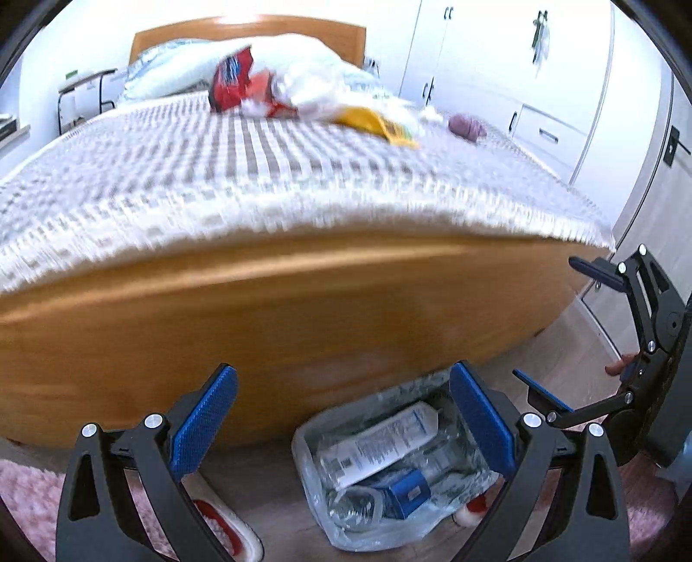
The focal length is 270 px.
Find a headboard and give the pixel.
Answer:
[242, 33]

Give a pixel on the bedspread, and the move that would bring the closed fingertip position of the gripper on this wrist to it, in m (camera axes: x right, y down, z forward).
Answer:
(216, 168), offset (-0.074, -0.107, 0.002)

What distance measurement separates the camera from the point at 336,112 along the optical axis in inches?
8.97

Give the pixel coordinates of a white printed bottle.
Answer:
(376,445)

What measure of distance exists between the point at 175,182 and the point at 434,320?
0.226m

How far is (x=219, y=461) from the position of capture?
1.216ft

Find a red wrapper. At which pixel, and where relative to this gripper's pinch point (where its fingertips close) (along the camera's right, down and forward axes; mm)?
(236, 82), offset (-115, -261, 76)

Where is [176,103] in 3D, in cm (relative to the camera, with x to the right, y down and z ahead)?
(-30.1, -34.1, 32.3)

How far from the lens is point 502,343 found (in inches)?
17.62

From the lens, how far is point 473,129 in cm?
45.6

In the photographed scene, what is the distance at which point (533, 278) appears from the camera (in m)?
0.269

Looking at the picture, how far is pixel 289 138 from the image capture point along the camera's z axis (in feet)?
0.604

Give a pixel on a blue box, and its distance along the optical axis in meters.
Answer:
[404, 494], 0.268 meters

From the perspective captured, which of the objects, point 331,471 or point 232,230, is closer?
point 232,230

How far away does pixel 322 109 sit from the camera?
22.5 cm

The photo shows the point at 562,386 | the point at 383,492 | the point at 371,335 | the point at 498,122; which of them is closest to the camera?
the point at 371,335

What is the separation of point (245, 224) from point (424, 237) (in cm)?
11.4

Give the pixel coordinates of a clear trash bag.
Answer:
(315, 499)

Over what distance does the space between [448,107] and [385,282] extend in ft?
6.233

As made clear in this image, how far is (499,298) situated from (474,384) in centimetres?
21.7

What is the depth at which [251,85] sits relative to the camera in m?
0.220

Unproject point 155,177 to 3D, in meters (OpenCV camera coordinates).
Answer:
(-0.111, -0.067, 0.119)
